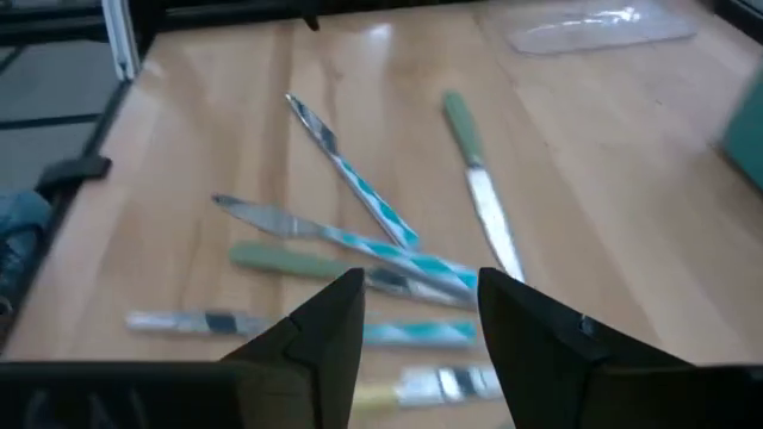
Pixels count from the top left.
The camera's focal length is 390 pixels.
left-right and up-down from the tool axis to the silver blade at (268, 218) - 10 centimetres to the left / 5 centimetres down
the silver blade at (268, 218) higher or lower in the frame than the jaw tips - higher
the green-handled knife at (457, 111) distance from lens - 37 centimetres
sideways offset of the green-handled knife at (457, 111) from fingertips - 6 centimetres to the right
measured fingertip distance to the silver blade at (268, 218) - 22 centimetres
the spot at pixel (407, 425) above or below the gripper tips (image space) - below
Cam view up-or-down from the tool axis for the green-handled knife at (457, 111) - up
